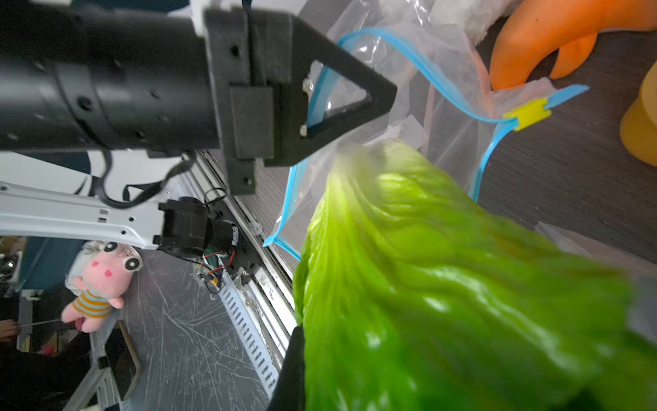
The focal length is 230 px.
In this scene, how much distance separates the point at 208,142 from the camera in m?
0.11

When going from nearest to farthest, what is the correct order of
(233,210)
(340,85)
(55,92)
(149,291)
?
(55,92) < (340,85) < (233,210) < (149,291)

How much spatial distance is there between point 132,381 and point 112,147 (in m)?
0.64

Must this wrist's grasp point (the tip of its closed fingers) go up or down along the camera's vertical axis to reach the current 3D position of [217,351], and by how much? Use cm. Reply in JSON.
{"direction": "down", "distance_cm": 20.0}

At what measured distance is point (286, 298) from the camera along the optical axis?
39.3 cm

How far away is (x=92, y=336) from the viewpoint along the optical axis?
0.63m

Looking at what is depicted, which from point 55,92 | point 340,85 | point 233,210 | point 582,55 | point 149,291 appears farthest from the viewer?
point 149,291

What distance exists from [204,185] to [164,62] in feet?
1.68

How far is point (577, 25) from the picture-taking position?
23.3cm

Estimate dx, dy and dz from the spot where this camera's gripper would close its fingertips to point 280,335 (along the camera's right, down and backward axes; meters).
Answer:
(-0.060, 0.146, -0.284)

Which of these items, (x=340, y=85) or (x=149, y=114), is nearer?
(x=149, y=114)

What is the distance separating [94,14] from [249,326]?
417 mm

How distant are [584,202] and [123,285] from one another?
0.86 metres

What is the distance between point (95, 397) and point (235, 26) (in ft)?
2.92

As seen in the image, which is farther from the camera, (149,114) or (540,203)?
(540,203)

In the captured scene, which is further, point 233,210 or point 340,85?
point 233,210

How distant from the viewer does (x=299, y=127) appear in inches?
4.74

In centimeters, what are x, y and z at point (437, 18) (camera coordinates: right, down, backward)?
(13.4, -19.5, -25.4)

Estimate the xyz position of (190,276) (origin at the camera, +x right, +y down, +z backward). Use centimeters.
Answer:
(-27.9, 14.2, -50.9)

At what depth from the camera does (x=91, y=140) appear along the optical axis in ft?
0.33

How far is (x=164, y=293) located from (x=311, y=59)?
2.012 ft

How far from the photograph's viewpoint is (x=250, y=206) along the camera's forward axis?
1.574 feet

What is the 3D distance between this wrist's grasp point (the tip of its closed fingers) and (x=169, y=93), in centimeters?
11.4

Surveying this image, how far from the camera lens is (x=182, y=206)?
1.199ft

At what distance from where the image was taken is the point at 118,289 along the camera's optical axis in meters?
0.57

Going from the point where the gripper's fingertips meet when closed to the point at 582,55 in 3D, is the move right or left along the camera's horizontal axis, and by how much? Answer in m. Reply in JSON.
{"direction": "right", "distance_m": 0.293}

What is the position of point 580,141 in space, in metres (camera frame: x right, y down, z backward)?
(0.294, -0.068, -0.255)
